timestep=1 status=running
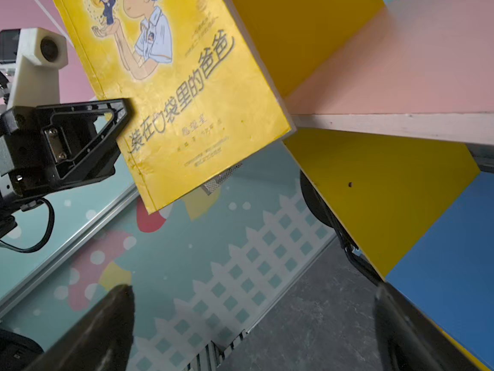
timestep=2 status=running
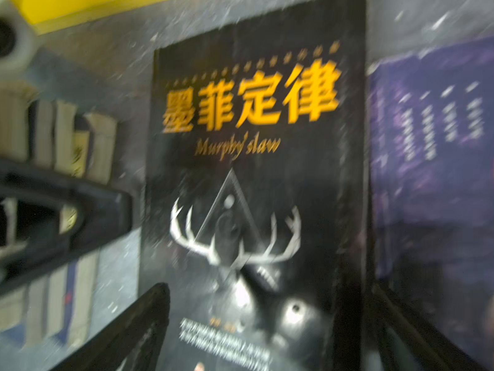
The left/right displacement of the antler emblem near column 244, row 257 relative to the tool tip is sixteen millimetres left.
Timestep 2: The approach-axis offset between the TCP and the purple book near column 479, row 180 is twenty-three millimetres.
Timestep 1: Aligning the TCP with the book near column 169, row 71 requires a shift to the left.
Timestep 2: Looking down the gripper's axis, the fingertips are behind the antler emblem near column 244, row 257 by thirty millimetres.
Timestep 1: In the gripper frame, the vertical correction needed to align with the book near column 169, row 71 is thirty-four millimetres up.
